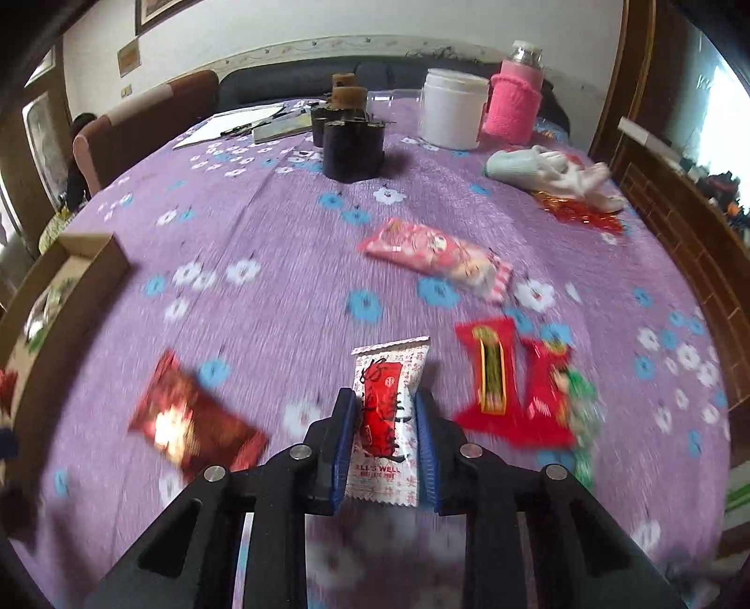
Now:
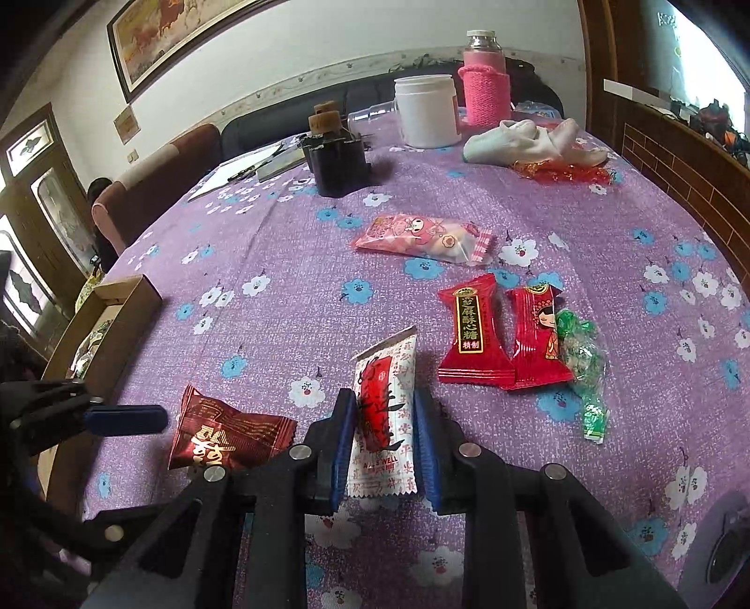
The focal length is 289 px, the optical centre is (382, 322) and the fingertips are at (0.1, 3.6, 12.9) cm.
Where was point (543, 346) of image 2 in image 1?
[554, 407]
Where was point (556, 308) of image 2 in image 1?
[567, 367]
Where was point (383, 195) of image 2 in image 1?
[397, 193]
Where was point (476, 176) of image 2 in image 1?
[497, 196]
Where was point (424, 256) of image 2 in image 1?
[441, 279]
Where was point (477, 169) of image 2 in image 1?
[498, 188]
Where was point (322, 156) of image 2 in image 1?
[338, 134]
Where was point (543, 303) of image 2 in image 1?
[559, 364]
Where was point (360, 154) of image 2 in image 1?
[379, 141]
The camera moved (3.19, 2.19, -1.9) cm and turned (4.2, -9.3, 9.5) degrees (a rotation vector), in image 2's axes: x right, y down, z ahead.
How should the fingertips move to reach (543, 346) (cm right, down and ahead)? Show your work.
In image 1: (554, 407)
Lens distortion: too large to triangulate
Depth by eye ≈ 11.4 cm
Right of the camera ≈ 7.1 cm
Down from the camera ≈ 1.1 cm
Offset = (right, down, depth) - fingertips = (7.1, 1.1, 11.4) - (0.1, 3.6, 12.9) = (7.0, -2.5, -1.5) cm
Between the fingers? no
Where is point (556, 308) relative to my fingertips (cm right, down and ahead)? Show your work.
In image 1: (567, 367)
Lens distortion: too large to triangulate
Depth by eye ≈ 13.5 cm
Right of the camera ≈ 9.4 cm
Down from the camera ≈ -0.8 cm
Offset = (right, down, depth) - fingertips = (9.4, -0.8, 13.5) - (0.1, 3.6, 12.9) = (9.3, -4.4, 0.6) cm
Between the fingers? no
